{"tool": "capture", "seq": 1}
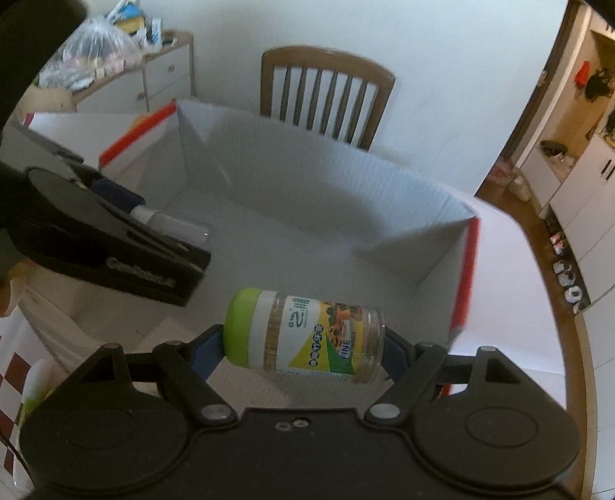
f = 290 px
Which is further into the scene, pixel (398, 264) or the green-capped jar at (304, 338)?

Pixel (398, 264).

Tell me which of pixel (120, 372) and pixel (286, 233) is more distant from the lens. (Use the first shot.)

Pixel (286, 233).

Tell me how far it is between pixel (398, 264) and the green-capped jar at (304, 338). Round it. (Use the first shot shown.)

About 16 cm.

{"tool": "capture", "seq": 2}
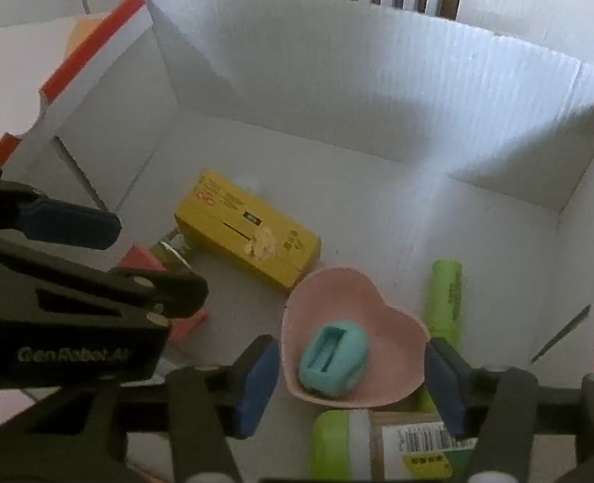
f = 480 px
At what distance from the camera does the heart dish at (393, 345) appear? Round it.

About 22 cm.

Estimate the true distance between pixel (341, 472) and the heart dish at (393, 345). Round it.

About 7 cm.

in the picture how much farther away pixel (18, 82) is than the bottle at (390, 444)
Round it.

About 25 cm.

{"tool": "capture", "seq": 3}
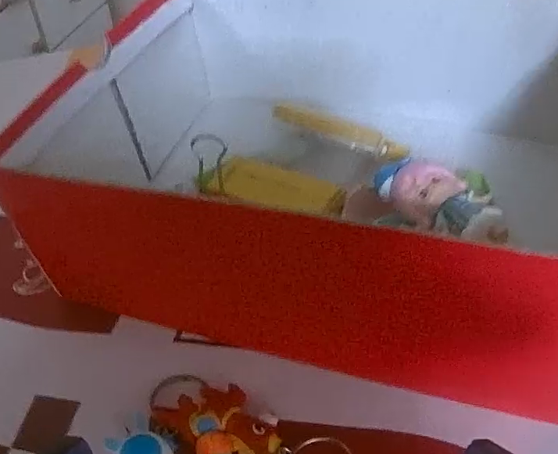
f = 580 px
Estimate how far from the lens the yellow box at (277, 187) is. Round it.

About 31 cm.

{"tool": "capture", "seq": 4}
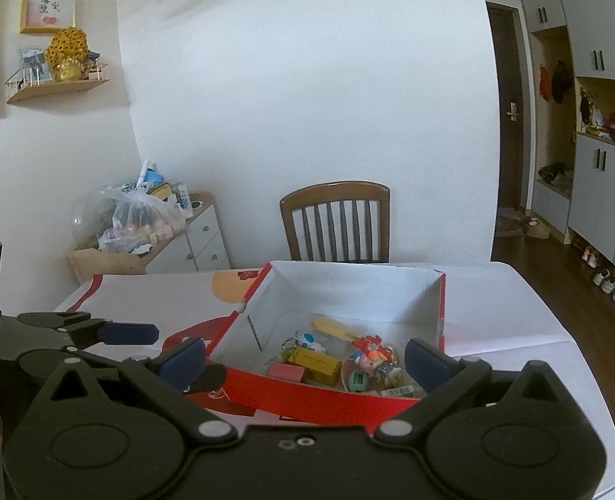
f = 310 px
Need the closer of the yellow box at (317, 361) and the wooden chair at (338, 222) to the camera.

The yellow box.

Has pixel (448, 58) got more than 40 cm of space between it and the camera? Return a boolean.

True

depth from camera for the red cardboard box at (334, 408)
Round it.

About 30 cm.

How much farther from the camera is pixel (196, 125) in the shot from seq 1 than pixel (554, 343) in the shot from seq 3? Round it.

5 cm.

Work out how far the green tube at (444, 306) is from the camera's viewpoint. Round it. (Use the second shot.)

About 23 cm.

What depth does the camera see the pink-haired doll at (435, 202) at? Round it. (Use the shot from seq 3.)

About 27 cm.

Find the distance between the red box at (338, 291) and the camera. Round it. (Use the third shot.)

About 21 cm.

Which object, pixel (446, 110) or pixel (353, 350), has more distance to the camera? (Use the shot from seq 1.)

Pixel (446, 110).

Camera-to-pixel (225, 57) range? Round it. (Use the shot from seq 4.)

About 105 cm.

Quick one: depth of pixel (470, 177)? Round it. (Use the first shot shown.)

About 104 cm.

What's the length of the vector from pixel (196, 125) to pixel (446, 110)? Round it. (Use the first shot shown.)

About 98 cm.

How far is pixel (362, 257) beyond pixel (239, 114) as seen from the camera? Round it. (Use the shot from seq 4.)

About 22 cm.

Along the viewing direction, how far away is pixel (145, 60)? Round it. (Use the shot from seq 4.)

About 105 cm.

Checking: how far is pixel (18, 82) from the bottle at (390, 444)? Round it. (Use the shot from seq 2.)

About 48 cm.

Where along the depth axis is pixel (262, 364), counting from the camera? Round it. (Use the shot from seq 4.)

About 45 cm.

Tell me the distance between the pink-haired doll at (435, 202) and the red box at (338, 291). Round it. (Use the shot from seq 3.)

About 9 cm.

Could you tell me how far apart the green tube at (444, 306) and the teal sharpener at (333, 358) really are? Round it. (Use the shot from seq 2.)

About 6 cm.

